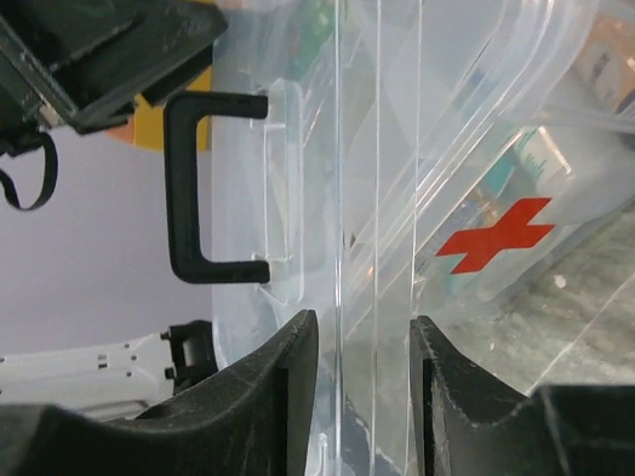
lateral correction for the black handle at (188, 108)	Left: 7.9 cm.
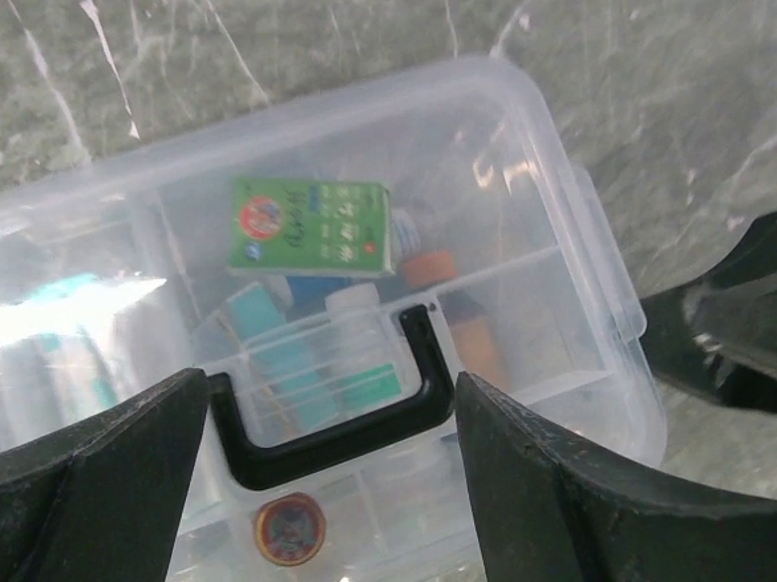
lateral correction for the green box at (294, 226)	Left: 2.2 cm.
